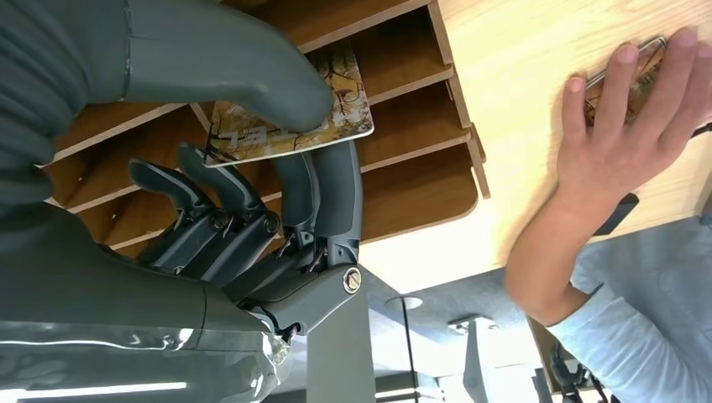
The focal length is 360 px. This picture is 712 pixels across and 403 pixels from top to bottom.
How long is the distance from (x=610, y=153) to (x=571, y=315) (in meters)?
0.215

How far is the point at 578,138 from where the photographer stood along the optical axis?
0.975ft

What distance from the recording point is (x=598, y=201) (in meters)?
0.329

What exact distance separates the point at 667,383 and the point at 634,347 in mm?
47

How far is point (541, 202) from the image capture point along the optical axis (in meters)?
0.396

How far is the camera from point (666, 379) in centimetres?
39.2

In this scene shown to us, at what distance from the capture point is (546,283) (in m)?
0.408

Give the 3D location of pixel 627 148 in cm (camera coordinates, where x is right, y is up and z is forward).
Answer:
(21.6, 4.6, 28.4)

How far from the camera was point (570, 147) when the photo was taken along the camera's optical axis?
30.6cm

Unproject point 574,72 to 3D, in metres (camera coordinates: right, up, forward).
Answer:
(0.169, 0.103, 0.275)

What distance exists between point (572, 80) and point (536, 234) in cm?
17.6

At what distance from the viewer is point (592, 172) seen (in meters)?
0.311

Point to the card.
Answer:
(348,98)

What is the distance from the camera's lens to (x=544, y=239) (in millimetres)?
385
